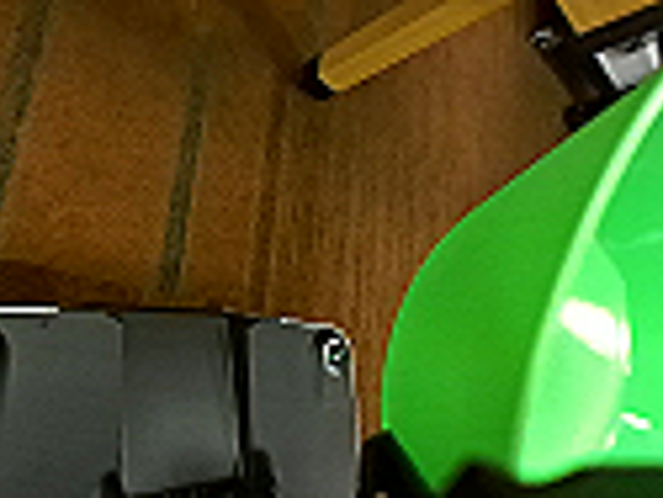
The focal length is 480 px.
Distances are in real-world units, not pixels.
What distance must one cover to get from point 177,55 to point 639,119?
106.8 centimetres

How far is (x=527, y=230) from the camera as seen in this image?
0.12 metres

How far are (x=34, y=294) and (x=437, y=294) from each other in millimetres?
817

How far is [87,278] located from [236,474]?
42.4cm

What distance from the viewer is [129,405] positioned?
2.030ft

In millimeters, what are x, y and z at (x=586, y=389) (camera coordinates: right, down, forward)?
(94, 52, 181)

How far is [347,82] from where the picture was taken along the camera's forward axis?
1.24 metres

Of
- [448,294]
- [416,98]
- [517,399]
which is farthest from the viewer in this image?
[416,98]

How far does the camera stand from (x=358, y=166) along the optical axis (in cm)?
138.4

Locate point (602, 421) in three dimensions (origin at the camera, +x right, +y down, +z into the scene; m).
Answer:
(0.100, 0.064, 0.182)

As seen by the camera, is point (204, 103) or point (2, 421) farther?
point (204, 103)

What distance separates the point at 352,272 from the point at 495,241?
118.2cm

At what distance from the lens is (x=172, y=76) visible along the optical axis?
1007mm

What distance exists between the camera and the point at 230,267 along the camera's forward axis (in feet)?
3.44

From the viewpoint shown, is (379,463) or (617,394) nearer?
(379,463)

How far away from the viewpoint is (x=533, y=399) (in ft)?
0.35

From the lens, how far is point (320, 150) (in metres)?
1.28

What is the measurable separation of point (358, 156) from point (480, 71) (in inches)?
36.20

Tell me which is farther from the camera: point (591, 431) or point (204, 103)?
point (204, 103)

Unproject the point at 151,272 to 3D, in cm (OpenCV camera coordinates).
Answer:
(-34.8, 4.6, 91.9)

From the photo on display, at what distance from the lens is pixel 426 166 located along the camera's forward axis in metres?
1.62

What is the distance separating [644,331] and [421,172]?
1.46 meters

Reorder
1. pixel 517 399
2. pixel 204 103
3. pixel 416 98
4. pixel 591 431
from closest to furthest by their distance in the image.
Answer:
pixel 517 399 < pixel 591 431 < pixel 204 103 < pixel 416 98
